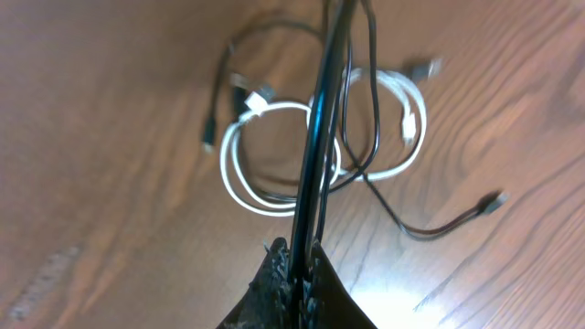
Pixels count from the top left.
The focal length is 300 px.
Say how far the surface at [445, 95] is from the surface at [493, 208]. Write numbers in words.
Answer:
Eleven centimetres.
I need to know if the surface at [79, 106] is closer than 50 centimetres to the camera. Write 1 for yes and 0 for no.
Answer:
1
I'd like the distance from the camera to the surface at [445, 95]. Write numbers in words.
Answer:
Twenty-six centimetres.
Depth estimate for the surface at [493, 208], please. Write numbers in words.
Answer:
Twenty-six centimetres.
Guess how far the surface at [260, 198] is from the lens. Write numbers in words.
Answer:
Twenty-six centimetres.
